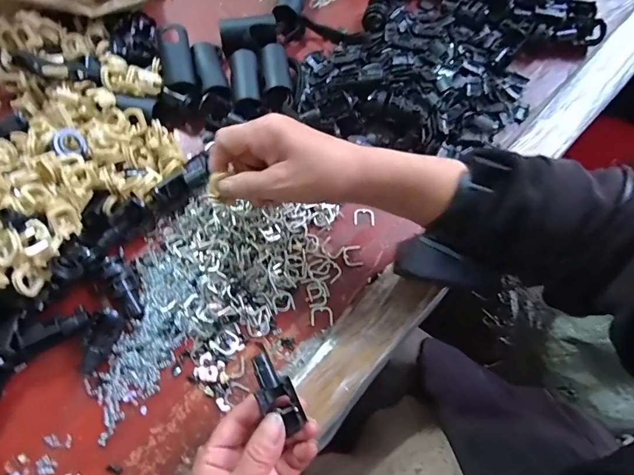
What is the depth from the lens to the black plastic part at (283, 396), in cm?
25.2
